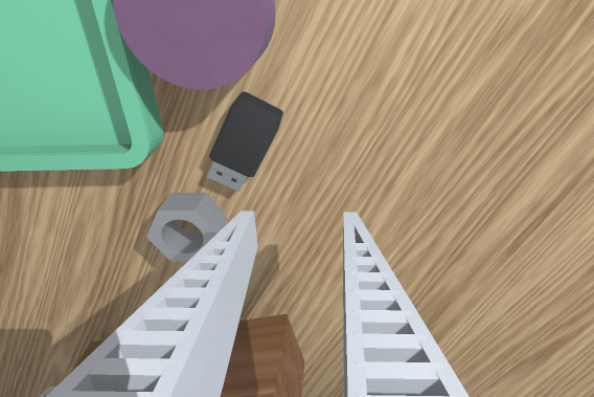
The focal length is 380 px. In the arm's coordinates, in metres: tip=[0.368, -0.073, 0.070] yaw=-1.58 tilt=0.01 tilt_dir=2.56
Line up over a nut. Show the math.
Nut: at (179, 237)
Where the gripper would land: (306, 183)
Offset right in the picture: about -0.056 m
Offset up in the picture: about -0.025 m
Picture right, in the arm's axes = (cos(yaw), sin(yaw)) = (cos(-1.58), sin(-1.58)) = (-0.009, -1.000)
Picture up, in the arm's axes = (-sin(yaw), cos(yaw)) = (1.000, -0.009)
Move = offset right * picture right + offset up * picture up = -0.056 * (-0.009, -1.000) + (-0.025) * (1.000, -0.009) = (-0.024, 0.056) m
Target = tip + move = (0.368, -0.073) + (-0.024, 0.056) = (0.344, -0.017) m
Length of the move = sqrt((-0.024)^2 + 0.056^2) = 0.061 m
Lined up before the move (within 0.02 m)? 0.061 >= 0.02, so no
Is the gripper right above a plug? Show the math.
Plug: at (244, 140)
Where the gripper would land: (306, 183)
Offset right in the picture: about -0.022 m
Offset up in the picture: about 0.022 m
Picture right, in the arm's axes = (cos(yaw), sin(yaw)) = (cos(-1.58), sin(-1.58)) = (-0.009, -1.000)
Picture up, in the arm's axes = (-sin(yaw), cos(yaw)) = (1.000, -0.009)
Move = offset right * picture right + offset up * picture up = -0.022 * (-0.009, -1.000) + 0.022 * (1.000, -0.009) = (0.022, 0.022) m
Target = tip + move = (0.368, -0.073) + (0.022, 0.022) = (0.390, -0.051) m
Length of the move = sqrt(0.022^2 + 0.022^2) = 0.031 m
Lined up (within 0.02 m)? 0.031 >= 0.02, so no
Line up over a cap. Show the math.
Cap: at (192, 7)
Where the gripper would land: (306, 183)
Offset right in the picture: about -0.030 m
Offset up in the picture: about 0.069 m
Picture right, in the arm's axes = (cos(yaw), sin(yaw)) = (cos(-1.58), sin(-1.58)) = (-0.009, -1.000)
Picture up, in the arm's axes = (-sin(yaw), cos(yaw)) = (1.000, -0.009)
Move = offset right * picture right + offset up * picture up = -0.030 * (-0.009, -1.000) + 0.069 * (1.000, -0.009) = (0.069, 0.029) m
Target = tip + move = (0.368, -0.073) + (0.069, 0.029) = (0.437, -0.044) m
Length of the move = sqrt(0.069^2 + 0.029^2) = 0.075 m
Lined up before the move (within 0.02 m)? 0.075 >= 0.02, so no
